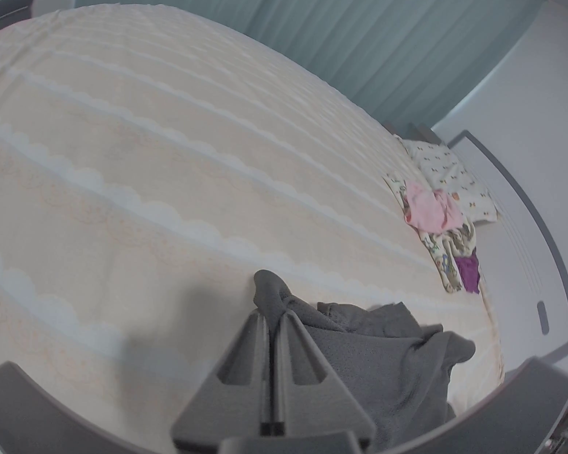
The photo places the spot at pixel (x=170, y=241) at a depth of 103 mm.
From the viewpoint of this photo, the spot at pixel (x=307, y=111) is 356 mm away.
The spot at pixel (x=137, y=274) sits 84 mm from the camera.
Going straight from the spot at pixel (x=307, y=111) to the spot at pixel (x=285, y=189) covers 272 mm.
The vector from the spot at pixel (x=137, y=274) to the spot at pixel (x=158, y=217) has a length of 38 mm.
